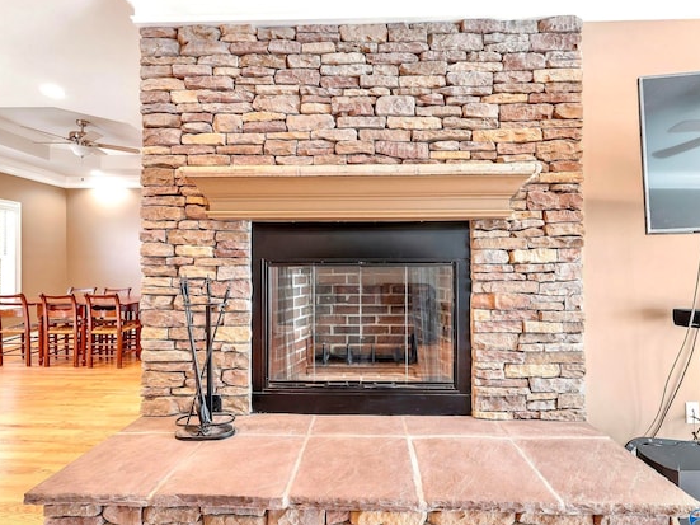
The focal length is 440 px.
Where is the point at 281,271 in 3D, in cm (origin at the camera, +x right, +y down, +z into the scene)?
(-34, 4, 221)

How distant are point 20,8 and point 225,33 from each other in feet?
3.47

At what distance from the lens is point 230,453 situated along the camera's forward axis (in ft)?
5.59

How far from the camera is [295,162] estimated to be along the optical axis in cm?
209

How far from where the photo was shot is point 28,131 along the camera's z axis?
16.7 ft

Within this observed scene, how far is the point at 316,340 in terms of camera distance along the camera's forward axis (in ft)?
7.32

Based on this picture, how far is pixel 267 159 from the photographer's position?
210 cm

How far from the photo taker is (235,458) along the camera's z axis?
166cm

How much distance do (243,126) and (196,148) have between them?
249mm

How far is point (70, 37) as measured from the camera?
2466 mm

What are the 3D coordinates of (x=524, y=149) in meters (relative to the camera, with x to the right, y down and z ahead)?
(0.82, -0.53, 2.05)

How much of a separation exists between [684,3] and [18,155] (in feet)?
21.8

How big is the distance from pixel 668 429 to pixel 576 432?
22.4 inches

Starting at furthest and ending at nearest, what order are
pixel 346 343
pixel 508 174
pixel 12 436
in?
pixel 12 436
pixel 346 343
pixel 508 174

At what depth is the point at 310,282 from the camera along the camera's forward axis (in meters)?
2.23

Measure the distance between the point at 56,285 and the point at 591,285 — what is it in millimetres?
7282

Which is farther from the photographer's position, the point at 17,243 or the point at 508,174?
the point at 17,243

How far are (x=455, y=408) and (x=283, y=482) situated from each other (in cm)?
95

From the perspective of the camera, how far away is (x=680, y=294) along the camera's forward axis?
2.05 metres

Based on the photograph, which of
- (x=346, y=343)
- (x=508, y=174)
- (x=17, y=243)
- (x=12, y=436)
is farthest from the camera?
(x=17, y=243)

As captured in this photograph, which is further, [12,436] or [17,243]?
[17,243]

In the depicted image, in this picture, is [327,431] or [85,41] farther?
[85,41]

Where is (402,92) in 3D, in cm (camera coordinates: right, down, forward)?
(25, -81, 208)
